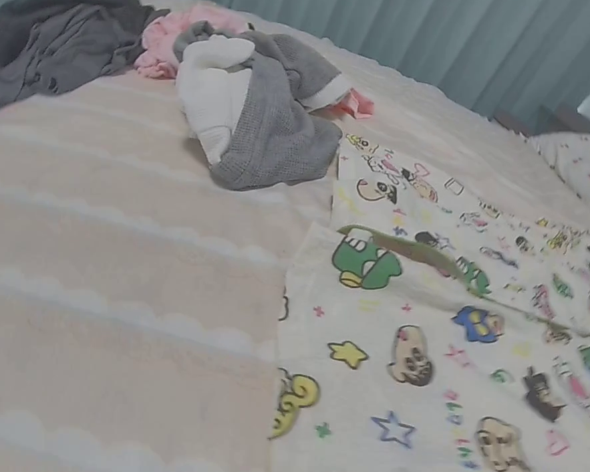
### From this vantage point, how far off is the spot at pixel (331, 132)?
approx. 421 millimetres

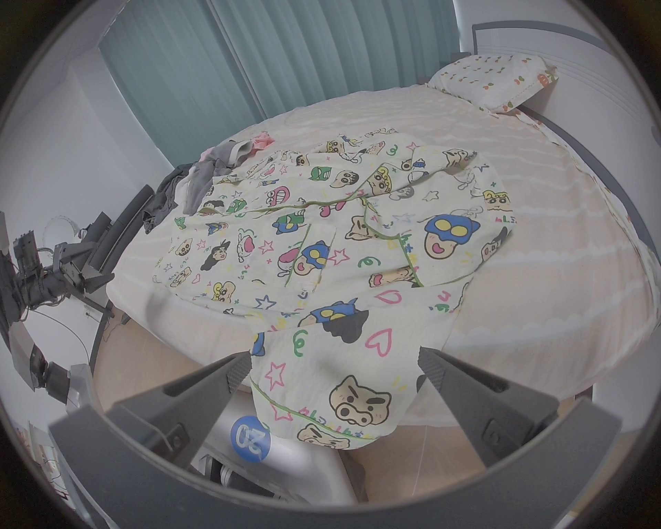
### From this vantage point, how far off is the spot at pixel (380, 171)?
approx. 233 millimetres

